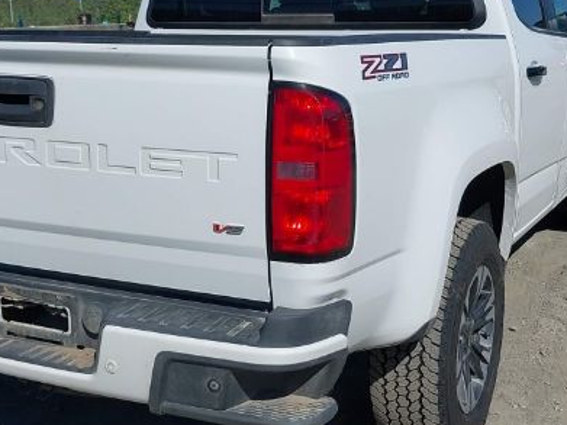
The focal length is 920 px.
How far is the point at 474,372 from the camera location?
3.63 metres

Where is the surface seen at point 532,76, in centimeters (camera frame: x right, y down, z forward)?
(108, -60, 412)

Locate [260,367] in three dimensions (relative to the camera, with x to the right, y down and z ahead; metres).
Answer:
(-0.06, 0.41, 2.47)

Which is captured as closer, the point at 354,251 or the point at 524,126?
the point at 354,251

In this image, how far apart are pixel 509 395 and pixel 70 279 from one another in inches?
82.8

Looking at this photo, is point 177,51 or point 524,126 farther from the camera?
point 524,126

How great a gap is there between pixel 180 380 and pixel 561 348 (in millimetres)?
2556

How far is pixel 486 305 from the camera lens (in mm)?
3652

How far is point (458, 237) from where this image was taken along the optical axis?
333 cm

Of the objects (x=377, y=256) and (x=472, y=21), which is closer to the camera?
(x=377, y=256)

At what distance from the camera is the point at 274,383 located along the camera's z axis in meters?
2.58

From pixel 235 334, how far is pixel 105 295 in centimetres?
48

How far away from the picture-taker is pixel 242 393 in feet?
8.46

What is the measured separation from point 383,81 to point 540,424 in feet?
5.93

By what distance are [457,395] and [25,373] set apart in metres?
1.54

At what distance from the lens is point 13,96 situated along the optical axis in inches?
109

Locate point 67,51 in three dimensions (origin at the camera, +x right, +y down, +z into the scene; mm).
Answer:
(-638, -476, 2680)

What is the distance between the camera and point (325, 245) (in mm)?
2522

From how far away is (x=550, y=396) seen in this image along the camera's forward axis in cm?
405

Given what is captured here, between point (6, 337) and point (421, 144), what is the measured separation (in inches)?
57.1

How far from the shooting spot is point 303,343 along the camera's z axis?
2.51 meters
